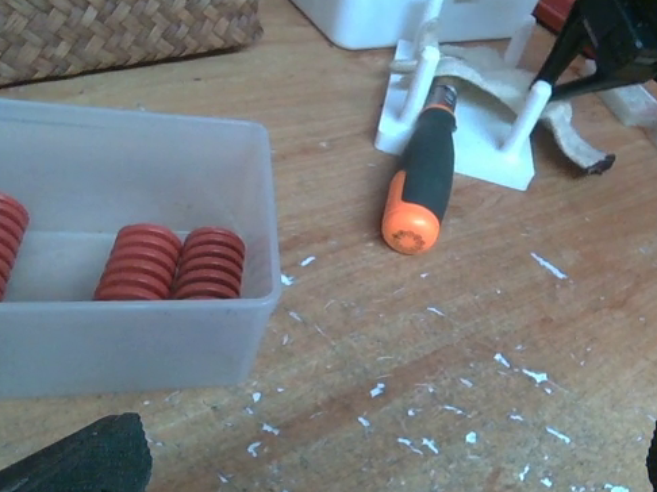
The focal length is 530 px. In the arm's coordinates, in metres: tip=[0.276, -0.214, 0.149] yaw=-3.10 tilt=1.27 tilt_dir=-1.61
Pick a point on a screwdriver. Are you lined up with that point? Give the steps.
Screwdriver: at (419, 192)
Going straight down, the gripper lands: below the image
Offset right in the image ≈ 0.036 m
Offset up in the image ≈ 0.201 m
Image right, in the arm's axes = (cos(yaw), sin(yaw)) = (cos(-3.10), sin(-3.10)) = (-0.999, -0.042)
Image up, in the arm's axes = (-sin(yaw), cos(yaw)) = (0.042, -0.999)
Move = offset right × image right + offset up × image up = 0.036 × (-0.999, -0.042) + 0.201 × (0.042, -0.999) = (-0.028, -0.202) m
Goal = tip + move = (0.276, -0.214) + (-0.028, -0.202) = (0.248, -0.416) m
Distance to move = √((-0.028)² + (-0.202)²) = 0.204 m
Lined up (within 0.02 m)? 0.204 ≥ 0.02, so no
